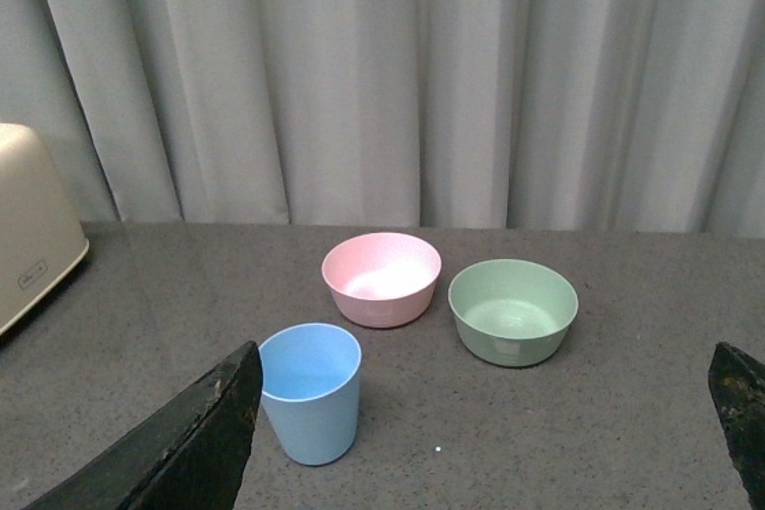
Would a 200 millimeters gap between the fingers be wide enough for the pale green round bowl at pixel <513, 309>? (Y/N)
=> Y
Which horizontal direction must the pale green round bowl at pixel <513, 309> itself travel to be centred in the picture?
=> left
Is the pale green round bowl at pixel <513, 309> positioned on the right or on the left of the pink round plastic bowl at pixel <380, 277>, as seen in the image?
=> right
